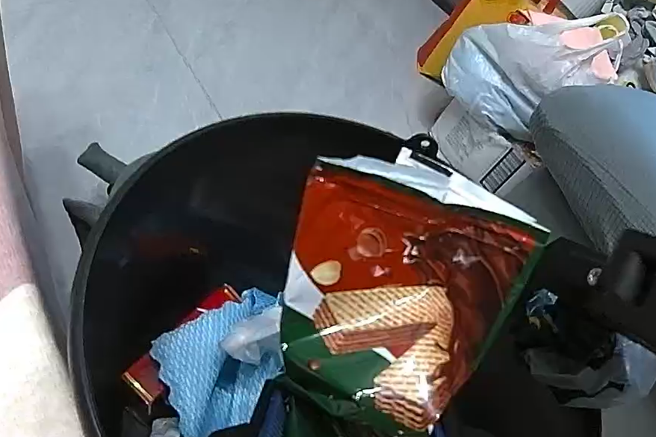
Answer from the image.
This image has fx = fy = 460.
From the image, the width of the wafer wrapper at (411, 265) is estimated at 5 centimetres.
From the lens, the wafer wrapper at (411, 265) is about 10 centimetres away.
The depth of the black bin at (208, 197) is 19 centimetres.
